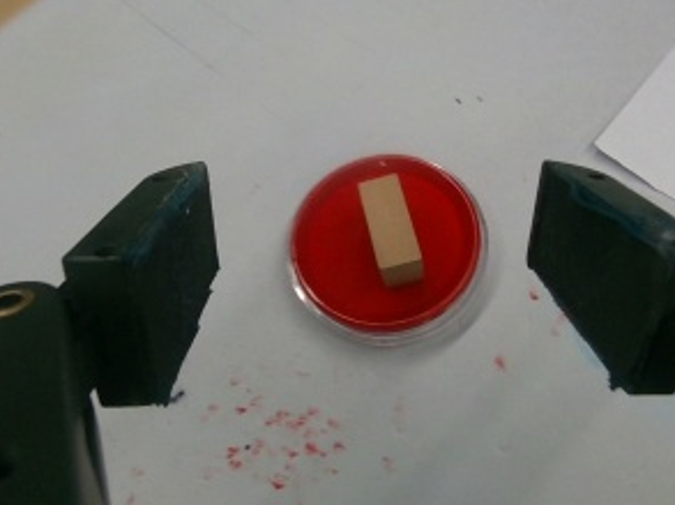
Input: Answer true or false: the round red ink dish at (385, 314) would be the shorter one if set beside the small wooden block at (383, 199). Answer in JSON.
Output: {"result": "false"}
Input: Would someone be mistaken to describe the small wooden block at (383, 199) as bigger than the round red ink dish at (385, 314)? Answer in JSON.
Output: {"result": "yes"}
